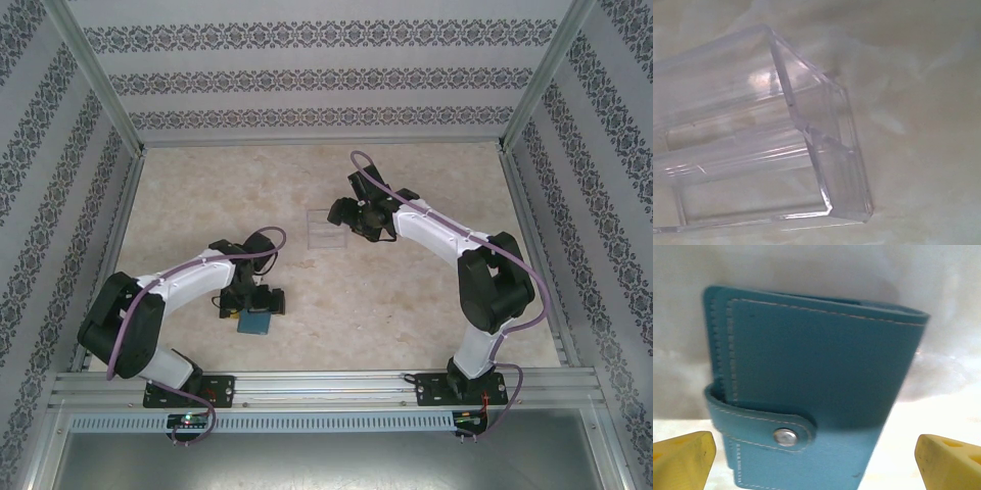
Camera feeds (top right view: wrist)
1. Of the surface at (903, 90) and the surface at (727, 130), which one is farther from the camera?
Options: the surface at (727, 130) | the surface at (903, 90)
the surface at (727, 130)
2. What's the distance from my viewpoint to the surface at (719, 62)?
Options: 19.9 centimeters | 10.0 centimeters
19.9 centimeters
3. What's the spatial distance between the surface at (719, 62) and the surface at (867, 241)?
Options: 6.2 centimeters | 11.2 centimeters
11.2 centimeters
4. Relative to the camera, is the surface at (840, 171) nearer than the surface at (668, 104)?
Options: No | Yes
Yes
5. How far is the surface at (910, 243) from where the picture was taken?
Options: 17.9 centimeters | 35.4 centimeters | 4.6 centimeters | 9.0 centimeters
17.9 centimeters
6. Less than 7.7 centimeters between the lens and the surface at (867, 241)?
Options: Yes | No
No
